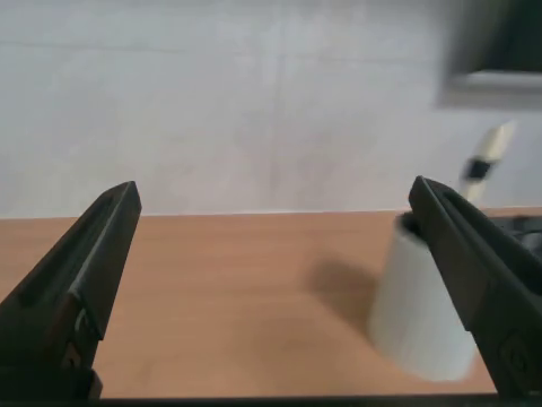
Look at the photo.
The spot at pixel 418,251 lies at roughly 0.460 meters from the camera.
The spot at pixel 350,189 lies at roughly 1.029 meters from the camera.
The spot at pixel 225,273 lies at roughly 0.697 meters from the camera.
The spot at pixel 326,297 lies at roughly 0.653 meters from the camera.
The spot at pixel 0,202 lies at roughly 0.837 meters from the camera.
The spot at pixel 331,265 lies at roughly 0.758 meters from the camera.
